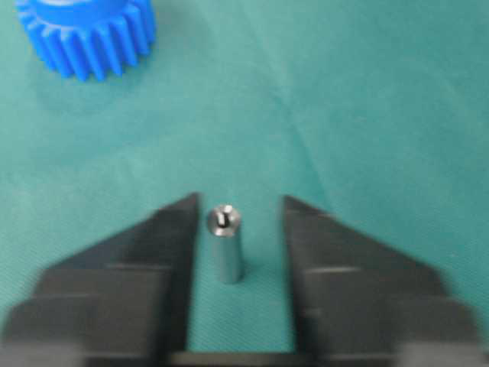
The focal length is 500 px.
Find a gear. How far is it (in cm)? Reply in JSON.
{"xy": [85, 31], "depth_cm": 23.3}
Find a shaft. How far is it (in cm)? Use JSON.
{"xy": [225, 243], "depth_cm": 16.2}
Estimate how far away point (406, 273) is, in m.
0.096
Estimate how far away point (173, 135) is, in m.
0.238
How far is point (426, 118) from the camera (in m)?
0.241
